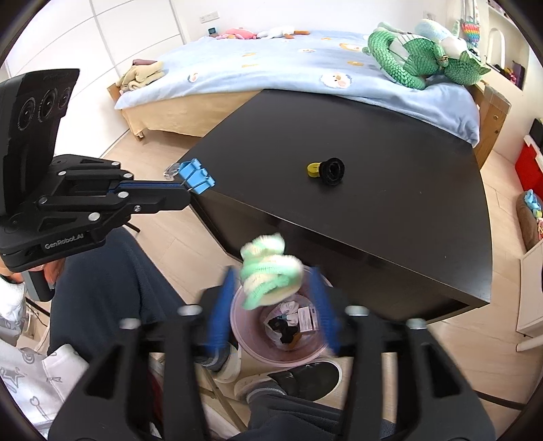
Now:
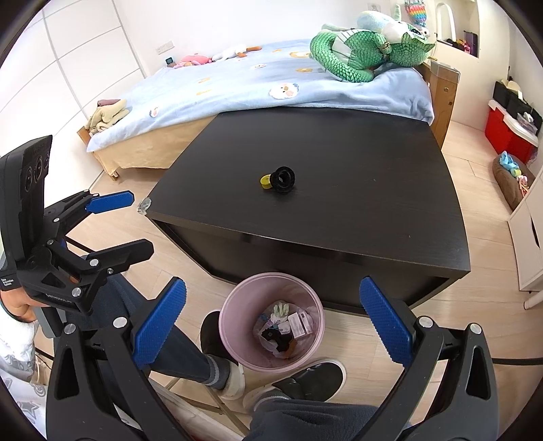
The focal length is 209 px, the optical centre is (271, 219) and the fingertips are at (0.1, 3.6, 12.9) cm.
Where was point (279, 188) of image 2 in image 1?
[327, 180]
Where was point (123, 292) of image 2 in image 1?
[131, 253]
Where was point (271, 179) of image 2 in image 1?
[320, 169]
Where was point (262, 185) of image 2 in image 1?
[309, 172]
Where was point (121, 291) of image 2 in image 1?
[129, 252]
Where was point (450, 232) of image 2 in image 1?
[479, 260]
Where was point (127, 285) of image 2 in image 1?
[137, 247]
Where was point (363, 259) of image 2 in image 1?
[387, 265]
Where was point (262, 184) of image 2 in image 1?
[309, 171]
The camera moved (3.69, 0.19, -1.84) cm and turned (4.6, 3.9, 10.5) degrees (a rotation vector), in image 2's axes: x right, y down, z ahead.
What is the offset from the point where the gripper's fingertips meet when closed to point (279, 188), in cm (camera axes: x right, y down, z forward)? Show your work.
Same point in image 1: (327, 180)
Lens distortion: too large to triangulate
Depth by eye ≈ 30.7 cm
Right of the camera = (x − centre x) × depth ÷ focal length = (279 − 271) × 30.7 ÷ 209 = 1.2 cm
Down from the camera = (y − centre y) × depth ÷ focal length = (188 − 219) × 30.7 ÷ 209 = -4.6 cm
Offset = (right, down, depth) − fingertips = (1.2, -4.6, 30.7) − (0.1, 3.6, 12.9) = (1.1, -8.2, 17.8) cm
Would the fingertips close on that exact spot? no
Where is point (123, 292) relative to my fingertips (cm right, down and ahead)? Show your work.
Same point in image 1: (131, 253)
Lens distortion: too large to triangulate
Depth by eye ≈ 23.4 cm
Right of the camera ≈ -21.4 cm
Down from the camera ≈ 10.5 cm
Offset = (right, down, depth) − fingertips = (-21.4, 10.5, 23.4) − (0.1, 3.6, 12.9) = (-21.5, 6.9, 10.5) cm
Would the fingertips close on that exact spot? no
